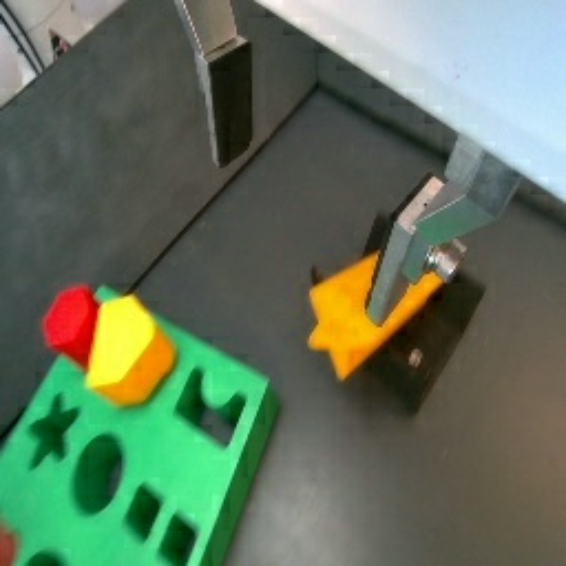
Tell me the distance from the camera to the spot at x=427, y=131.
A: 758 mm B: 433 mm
B: 433 mm
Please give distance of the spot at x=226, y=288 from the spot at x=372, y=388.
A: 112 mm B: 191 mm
B: 191 mm
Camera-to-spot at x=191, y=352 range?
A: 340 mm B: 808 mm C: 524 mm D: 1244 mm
A: 340 mm
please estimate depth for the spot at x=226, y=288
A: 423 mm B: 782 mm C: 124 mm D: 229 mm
A: 423 mm
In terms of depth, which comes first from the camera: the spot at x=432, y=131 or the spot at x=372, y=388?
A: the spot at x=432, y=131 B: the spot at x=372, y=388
B: the spot at x=372, y=388
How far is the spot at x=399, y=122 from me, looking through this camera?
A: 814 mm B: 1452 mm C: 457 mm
C: 457 mm
